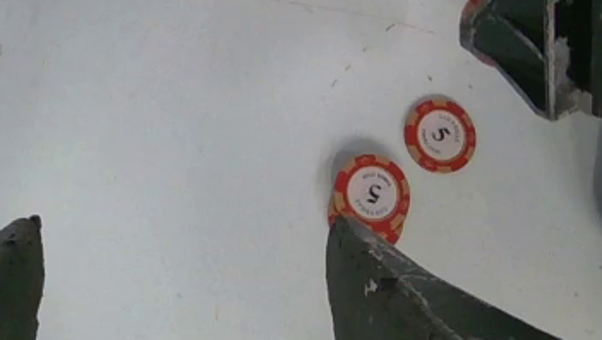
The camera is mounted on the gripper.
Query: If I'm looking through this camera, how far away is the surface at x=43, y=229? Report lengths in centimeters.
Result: Approx. 33.8 cm
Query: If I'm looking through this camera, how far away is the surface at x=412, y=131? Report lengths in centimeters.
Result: Approx. 40.0 cm
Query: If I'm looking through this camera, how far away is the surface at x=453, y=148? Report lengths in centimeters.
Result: Approx. 40.6 cm
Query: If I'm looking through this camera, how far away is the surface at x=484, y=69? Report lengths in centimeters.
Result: Approx. 42.0 cm
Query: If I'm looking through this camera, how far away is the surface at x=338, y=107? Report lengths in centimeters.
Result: Approx. 39.2 cm
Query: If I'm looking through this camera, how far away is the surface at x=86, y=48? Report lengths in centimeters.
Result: Approx. 35.6 cm
